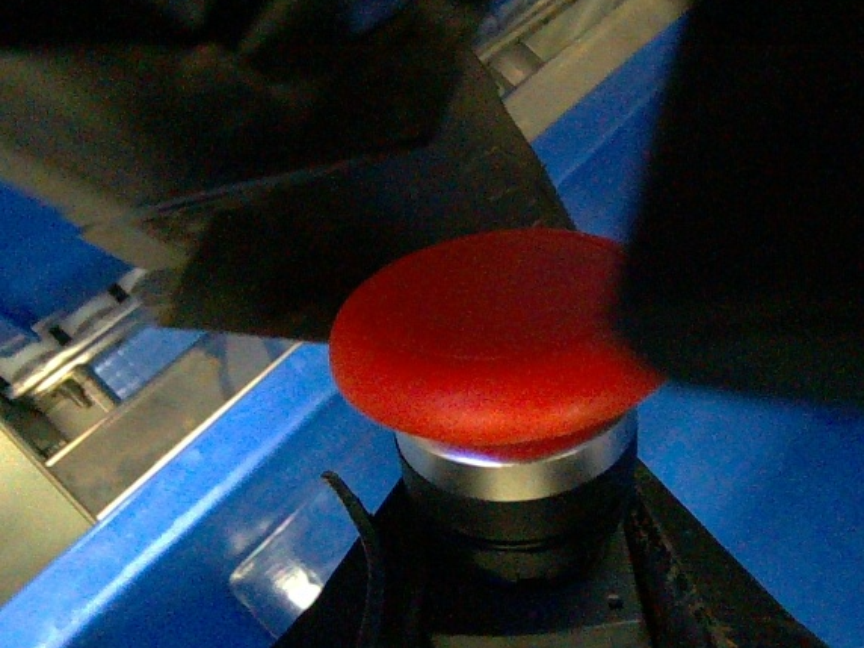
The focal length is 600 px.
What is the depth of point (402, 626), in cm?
6.3
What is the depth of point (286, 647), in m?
0.062
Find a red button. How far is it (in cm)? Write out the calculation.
Pixel: (478, 342)
Edges: (345, 396), (608, 312)
Span in pixels = sqrt((608 - 345)^2 + (396 - 312)^2) = 276 px
Physical span ≈ 2.9 cm
Distance = focal length * physical span / span in pixels = 600 * 2.9 / 276 = 6.3 cm
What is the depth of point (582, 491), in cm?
6.9
